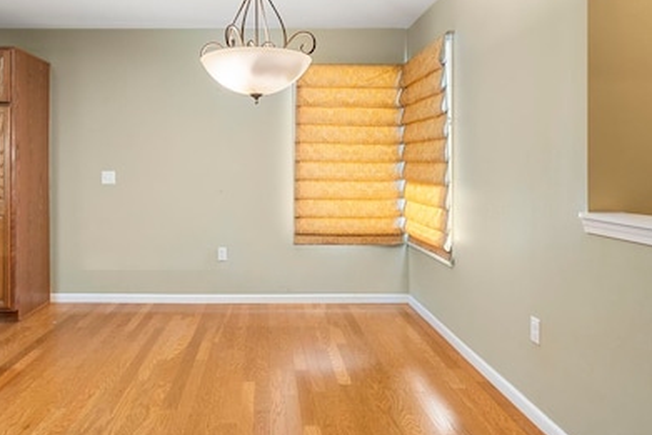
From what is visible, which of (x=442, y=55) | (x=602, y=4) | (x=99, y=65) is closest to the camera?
(x=602, y=4)

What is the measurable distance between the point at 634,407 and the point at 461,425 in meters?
0.74

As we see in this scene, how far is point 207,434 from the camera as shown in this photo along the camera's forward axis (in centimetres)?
217

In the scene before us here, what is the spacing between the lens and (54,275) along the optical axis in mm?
4009

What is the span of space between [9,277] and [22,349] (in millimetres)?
699

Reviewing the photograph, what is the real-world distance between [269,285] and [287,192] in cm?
83

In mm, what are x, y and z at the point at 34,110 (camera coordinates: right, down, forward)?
(-2364, -861, 3584)

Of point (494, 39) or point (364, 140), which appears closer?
point (494, 39)

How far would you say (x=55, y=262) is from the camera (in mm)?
4004

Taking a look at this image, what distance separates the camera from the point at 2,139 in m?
3.29

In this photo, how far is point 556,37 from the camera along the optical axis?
216 centimetres

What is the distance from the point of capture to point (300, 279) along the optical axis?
14.1 ft

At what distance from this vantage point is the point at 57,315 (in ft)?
12.1

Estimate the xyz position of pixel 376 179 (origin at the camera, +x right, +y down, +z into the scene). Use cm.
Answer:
(40, -34, 425)

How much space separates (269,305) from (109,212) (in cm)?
161

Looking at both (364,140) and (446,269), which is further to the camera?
(364,140)

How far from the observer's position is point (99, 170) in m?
3.99

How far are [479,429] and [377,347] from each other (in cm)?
103

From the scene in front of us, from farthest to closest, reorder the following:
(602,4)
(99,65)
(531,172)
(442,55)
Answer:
(99,65)
(442,55)
(531,172)
(602,4)

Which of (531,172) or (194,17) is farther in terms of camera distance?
(194,17)

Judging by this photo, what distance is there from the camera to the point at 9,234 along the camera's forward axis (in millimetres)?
3365

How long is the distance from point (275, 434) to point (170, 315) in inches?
76.0

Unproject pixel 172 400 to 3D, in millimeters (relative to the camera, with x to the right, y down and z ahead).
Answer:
(-783, 914, 2452)
